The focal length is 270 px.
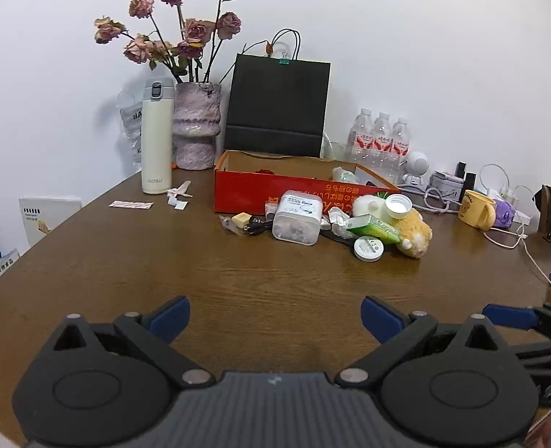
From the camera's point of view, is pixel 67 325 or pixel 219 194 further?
pixel 219 194

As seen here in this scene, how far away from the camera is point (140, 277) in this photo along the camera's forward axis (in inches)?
10.28

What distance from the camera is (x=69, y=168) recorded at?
777 mm

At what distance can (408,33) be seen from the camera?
2.060ft

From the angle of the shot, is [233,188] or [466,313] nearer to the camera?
[466,313]

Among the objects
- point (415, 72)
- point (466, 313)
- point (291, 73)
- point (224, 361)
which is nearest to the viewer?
point (224, 361)

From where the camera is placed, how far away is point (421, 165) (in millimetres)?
749

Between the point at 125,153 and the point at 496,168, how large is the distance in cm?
138.0

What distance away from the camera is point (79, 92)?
2.195 feet

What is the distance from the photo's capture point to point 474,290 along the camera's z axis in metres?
0.296

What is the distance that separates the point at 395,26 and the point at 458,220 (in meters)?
0.628

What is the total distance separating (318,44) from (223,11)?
11.94 inches

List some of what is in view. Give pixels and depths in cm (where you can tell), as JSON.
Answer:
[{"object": "black paper bag", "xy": [277, 105], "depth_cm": 64.6}, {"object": "white jar", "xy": [398, 205], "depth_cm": 37.2}, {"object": "green tube", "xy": [377, 227], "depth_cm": 34.5}, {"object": "clear plastic container", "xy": [297, 218]}, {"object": "black cable", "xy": [255, 226]}, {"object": "white thermos", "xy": [156, 137], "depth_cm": 45.6}]

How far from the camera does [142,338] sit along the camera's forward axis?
73 mm

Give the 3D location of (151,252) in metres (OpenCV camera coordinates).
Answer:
(-0.153, 0.035, 0.309)

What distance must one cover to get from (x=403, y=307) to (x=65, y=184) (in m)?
1.121

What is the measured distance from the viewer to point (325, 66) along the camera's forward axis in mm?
597

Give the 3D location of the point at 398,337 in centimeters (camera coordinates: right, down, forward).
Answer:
(4.0, 3.6, 7.5)
